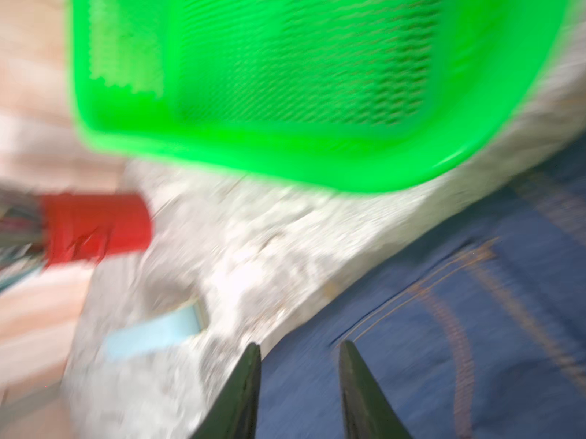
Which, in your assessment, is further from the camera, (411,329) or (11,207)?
(11,207)

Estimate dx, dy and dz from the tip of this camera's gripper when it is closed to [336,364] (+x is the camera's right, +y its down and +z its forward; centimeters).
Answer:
(3.3, 6.6, 11.3)

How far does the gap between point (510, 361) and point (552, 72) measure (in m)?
0.160

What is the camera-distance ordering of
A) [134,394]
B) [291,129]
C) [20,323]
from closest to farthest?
[291,129]
[134,394]
[20,323]

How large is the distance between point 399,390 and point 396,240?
10.4cm

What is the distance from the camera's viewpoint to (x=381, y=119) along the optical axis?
188 mm

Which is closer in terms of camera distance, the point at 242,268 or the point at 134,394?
the point at 242,268

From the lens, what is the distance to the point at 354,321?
190 millimetres

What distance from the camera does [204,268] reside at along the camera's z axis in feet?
1.073

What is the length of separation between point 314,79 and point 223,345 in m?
0.302

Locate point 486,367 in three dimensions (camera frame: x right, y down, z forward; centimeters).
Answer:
(12.1, 8.6, 14.9)

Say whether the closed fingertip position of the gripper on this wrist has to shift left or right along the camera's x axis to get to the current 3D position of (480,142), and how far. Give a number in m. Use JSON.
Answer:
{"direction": "right", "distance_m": 0.061}

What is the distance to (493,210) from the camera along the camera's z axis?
0.143m

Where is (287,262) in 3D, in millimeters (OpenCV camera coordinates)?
(-5, 40, 250)

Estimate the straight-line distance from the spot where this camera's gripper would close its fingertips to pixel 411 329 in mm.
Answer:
111

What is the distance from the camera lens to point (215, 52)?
0.932ft

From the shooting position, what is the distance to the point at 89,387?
0.602 m

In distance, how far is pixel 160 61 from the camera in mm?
324

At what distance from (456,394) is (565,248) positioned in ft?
0.353

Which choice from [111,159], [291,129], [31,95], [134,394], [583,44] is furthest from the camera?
[134,394]

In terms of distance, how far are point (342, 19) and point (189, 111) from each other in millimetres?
209

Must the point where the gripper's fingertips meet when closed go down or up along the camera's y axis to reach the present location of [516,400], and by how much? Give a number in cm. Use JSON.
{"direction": "down", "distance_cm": 5.1}

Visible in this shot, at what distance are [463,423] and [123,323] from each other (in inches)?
21.07

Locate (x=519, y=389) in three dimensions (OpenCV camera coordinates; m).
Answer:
(0.135, 0.094, 0.142)

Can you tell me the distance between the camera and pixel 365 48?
192 mm

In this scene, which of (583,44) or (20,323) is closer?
(583,44)

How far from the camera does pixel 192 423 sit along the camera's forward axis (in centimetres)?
36.8
